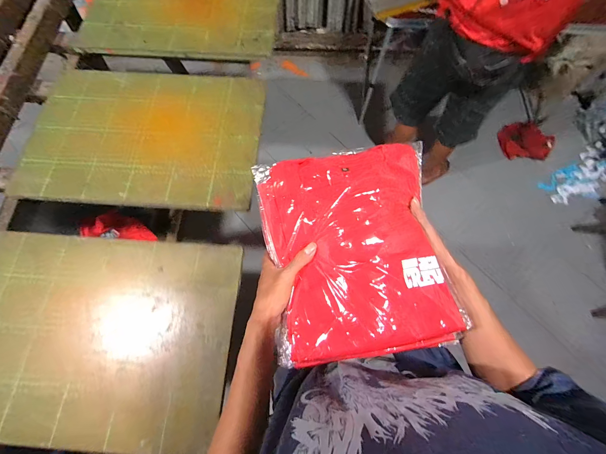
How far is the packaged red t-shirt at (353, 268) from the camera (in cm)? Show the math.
Edges: (342, 152), (375, 356)
Physical span ≈ 30.2 cm
Span in the image = √((375 − 342)² + (356 − 152)²) = 207 px
Focal length ≈ 280 px
Distance = focal length × physical span / span in the image = 280 × 30.2 / 207 = 40.9 cm
